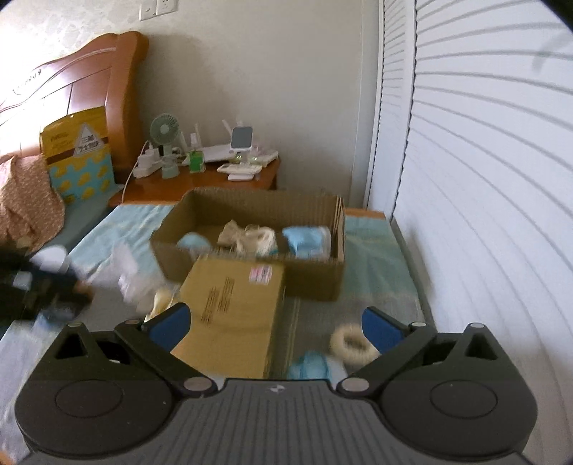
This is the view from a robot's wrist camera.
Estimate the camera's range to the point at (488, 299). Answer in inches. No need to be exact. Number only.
7
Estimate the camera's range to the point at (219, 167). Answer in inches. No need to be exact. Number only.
30
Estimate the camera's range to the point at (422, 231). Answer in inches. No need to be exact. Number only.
13
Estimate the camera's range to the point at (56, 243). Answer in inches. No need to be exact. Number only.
22
